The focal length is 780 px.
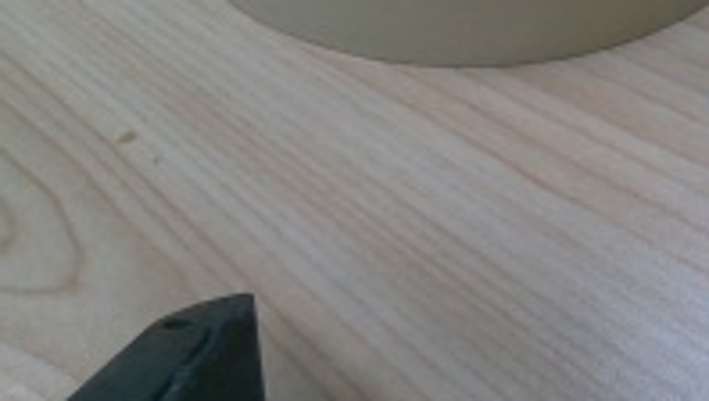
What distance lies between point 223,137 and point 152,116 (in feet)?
0.045

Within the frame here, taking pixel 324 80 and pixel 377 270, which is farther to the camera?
pixel 324 80

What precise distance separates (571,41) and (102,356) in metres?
0.089

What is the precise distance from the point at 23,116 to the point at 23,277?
3.2 centimetres

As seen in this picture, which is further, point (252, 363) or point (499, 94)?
point (499, 94)

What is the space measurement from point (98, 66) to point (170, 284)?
0.160 ft

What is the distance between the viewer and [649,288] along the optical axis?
0.108 m

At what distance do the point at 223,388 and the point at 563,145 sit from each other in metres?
0.072

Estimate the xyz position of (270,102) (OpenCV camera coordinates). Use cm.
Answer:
(-1.3, -1.6, 13.9)

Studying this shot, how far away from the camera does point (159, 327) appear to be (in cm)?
7.9

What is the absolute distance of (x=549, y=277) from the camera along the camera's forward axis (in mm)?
111

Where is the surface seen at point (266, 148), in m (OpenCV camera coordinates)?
(-0.014, -0.008, 0.133)

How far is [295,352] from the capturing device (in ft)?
0.364

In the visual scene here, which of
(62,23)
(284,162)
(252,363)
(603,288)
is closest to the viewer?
(252,363)

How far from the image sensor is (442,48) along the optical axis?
0.440 feet

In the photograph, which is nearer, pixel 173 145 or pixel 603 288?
pixel 603 288

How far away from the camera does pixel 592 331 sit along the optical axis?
0.105 metres

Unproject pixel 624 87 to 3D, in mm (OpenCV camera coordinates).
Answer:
(46, -19, 130)

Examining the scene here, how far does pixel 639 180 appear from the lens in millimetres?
118

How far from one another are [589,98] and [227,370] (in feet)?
0.264

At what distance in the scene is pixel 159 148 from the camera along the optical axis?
13.6 centimetres

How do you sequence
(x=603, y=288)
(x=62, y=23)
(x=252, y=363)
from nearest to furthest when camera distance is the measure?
(x=252, y=363) → (x=603, y=288) → (x=62, y=23)

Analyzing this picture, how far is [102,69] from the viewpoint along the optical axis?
14.9 centimetres
